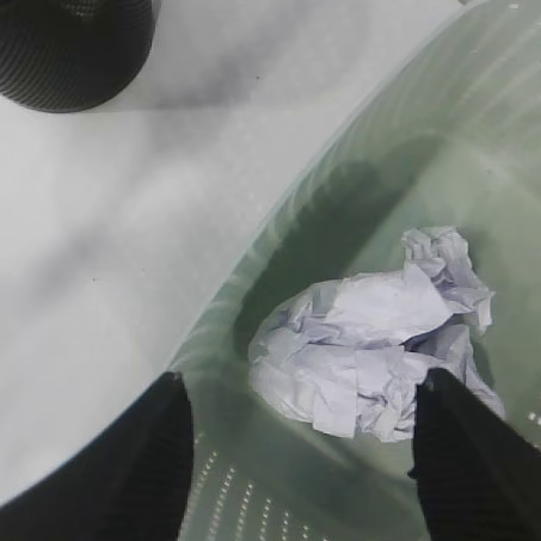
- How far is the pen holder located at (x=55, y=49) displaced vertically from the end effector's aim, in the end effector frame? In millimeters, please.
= up: 57
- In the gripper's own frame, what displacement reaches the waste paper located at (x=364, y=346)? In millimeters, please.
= right: 26; down: 48; forward: 90
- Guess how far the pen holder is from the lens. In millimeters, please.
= 193
